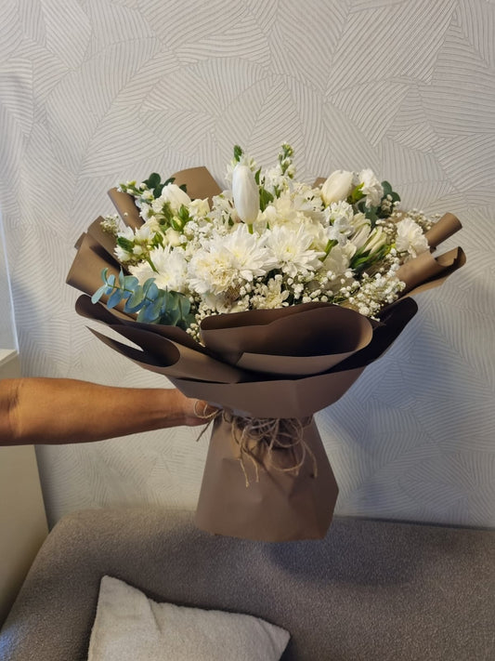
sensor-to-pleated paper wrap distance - 80.4 centimeters
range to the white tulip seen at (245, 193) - 82.3 centimeters
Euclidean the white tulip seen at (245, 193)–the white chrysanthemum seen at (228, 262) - 8.9 centimeters
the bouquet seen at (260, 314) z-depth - 80.1 centimeters
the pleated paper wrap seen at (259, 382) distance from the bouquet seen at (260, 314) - 7.4 centimeters
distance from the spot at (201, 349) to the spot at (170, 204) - 20.5 centimeters
